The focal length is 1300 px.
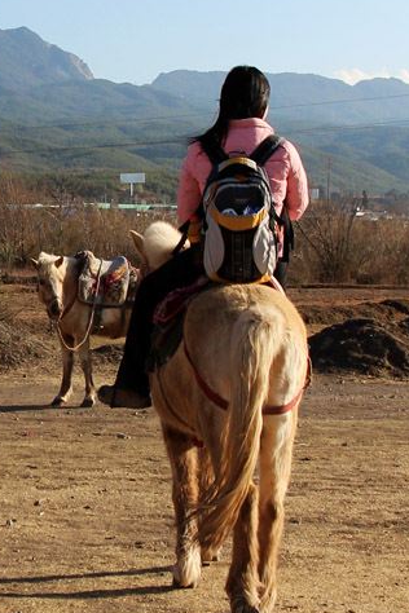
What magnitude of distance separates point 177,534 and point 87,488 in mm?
3100

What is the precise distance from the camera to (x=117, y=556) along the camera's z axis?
7.68 metres

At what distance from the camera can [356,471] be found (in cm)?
1067

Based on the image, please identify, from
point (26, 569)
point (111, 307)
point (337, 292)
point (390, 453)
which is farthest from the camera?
point (337, 292)

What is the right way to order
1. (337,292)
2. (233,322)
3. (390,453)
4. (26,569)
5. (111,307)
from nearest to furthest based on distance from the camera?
(233,322), (26,569), (390,453), (111,307), (337,292)

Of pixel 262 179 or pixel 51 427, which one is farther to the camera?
pixel 51 427

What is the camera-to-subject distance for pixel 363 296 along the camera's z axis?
29868mm

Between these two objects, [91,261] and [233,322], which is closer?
[233,322]

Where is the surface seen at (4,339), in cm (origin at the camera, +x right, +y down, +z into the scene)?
(-273, 45, 1774)

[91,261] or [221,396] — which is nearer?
[221,396]

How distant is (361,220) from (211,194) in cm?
3163

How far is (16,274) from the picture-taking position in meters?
33.5

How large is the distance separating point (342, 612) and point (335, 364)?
1109 centimetres

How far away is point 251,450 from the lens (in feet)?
18.5

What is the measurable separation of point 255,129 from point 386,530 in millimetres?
3207

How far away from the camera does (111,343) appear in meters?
18.8

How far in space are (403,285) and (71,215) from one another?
941cm

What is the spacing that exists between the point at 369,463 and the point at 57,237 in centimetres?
2436

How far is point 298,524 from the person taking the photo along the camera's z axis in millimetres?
8610

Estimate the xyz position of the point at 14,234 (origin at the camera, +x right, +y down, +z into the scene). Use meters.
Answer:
(-5.14, -1.95, 35.22)

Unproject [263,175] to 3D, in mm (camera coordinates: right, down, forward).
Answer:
(278, -619, 6110)

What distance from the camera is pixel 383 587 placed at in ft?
22.8

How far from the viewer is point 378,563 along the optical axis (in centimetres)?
755
